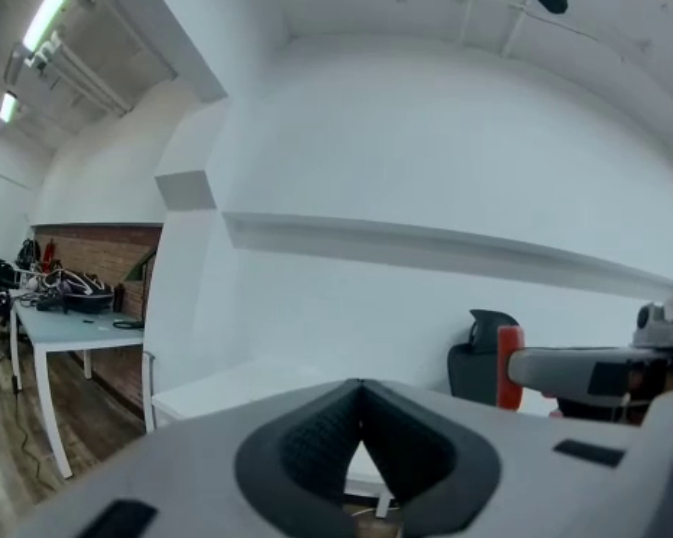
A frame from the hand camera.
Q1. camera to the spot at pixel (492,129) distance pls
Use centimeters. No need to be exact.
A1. 88 centimeters

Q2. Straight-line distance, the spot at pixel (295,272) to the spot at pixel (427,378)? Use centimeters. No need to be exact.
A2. 81 centimeters

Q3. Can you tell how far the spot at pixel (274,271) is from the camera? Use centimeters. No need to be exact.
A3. 111 centimeters

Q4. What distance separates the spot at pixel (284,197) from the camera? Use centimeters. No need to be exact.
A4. 99 centimeters

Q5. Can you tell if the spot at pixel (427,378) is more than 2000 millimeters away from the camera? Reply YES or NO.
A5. NO

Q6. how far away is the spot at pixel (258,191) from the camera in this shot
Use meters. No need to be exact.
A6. 1.03 meters

